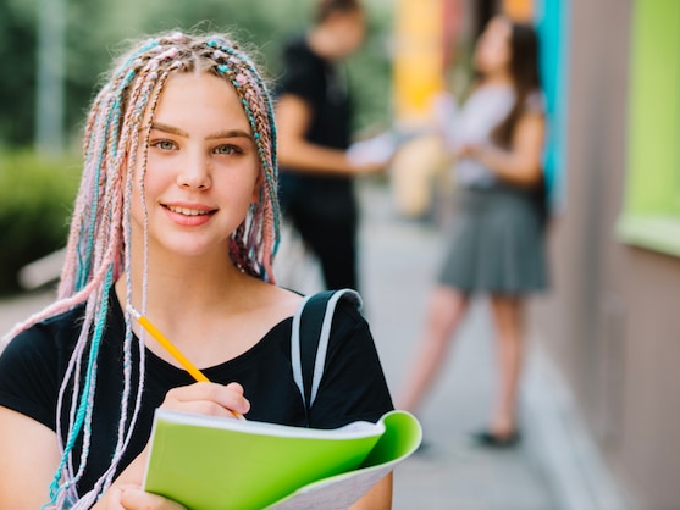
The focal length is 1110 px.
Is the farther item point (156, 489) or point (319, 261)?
point (319, 261)

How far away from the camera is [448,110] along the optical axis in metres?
5.66

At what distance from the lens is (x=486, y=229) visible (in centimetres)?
536

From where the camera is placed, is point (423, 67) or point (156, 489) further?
point (423, 67)

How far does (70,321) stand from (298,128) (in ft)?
10.3

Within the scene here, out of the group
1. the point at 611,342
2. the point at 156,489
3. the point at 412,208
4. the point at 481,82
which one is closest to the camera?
the point at 156,489

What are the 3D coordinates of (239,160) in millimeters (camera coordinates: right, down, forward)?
(-162, -153, 1790)

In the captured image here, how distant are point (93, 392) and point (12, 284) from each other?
10.3 meters

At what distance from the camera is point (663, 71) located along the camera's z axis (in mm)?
4113

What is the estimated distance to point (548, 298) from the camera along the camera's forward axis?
714 centimetres

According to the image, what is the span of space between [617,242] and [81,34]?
3394 cm

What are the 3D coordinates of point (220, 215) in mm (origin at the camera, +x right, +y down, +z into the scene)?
(-193, -64, 1786)

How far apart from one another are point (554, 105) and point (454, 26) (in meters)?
8.75

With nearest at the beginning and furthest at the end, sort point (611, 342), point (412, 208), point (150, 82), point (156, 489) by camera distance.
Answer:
point (156, 489) < point (150, 82) < point (611, 342) < point (412, 208)

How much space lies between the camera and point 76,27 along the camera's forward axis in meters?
36.1

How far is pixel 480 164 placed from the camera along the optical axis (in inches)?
209

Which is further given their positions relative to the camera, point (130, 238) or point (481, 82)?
point (481, 82)

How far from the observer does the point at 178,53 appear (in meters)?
1.79

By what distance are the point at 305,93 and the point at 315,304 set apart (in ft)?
10.3

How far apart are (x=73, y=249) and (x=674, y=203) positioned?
280 cm

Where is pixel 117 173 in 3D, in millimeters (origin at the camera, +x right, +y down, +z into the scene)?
(-363, -133, 1811)

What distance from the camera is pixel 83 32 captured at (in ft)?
119

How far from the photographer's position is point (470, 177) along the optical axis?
5.44m
